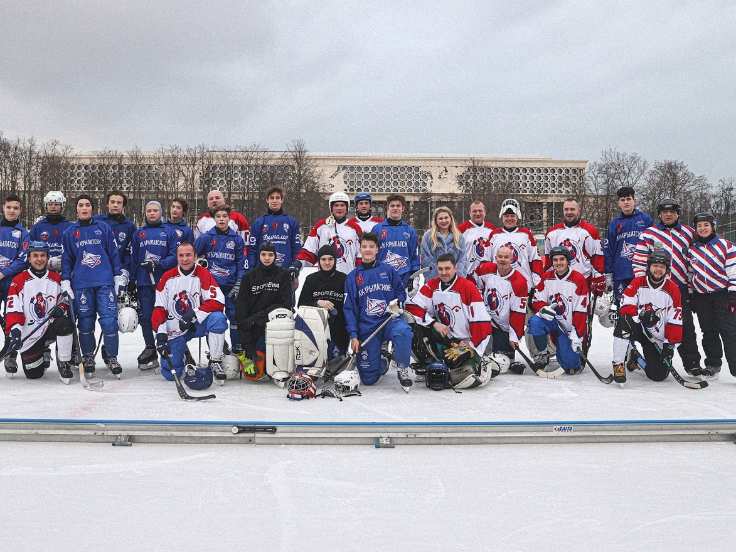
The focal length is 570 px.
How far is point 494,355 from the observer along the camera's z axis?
6.11 metres

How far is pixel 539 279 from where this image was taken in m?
6.70

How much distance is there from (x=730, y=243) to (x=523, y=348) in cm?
278

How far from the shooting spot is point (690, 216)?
42959 mm

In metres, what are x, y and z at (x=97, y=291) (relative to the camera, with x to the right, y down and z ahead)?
(-2.81, 0.16, 5.88)

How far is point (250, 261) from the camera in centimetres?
657

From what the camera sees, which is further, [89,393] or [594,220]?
[594,220]

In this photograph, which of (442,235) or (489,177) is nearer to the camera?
(442,235)

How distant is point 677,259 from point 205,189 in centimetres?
4340

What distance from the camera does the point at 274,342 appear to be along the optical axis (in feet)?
17.8

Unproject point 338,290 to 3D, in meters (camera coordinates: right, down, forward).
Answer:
(-0.30, 0.14, 5.87)

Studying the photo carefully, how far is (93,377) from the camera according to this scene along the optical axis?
5.82 metres

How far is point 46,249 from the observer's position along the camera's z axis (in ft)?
18.7

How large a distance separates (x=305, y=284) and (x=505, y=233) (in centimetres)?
250

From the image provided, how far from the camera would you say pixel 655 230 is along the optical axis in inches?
244

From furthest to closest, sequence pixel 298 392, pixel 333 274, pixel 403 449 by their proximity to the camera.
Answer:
pixel 333 274 → pixel 298 392 → pixel 403 449

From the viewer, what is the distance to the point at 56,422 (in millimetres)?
3811

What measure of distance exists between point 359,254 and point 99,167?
4506 centimetres

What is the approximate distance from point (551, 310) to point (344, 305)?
7.17 feet

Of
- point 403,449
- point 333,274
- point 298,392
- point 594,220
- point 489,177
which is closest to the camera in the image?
point 403,449

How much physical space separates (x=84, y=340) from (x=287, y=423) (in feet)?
10.2

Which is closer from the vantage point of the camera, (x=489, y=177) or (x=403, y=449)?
(x=403, y=449)

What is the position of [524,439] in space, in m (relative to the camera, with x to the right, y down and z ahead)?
(1.05, 1.09, 3.86)
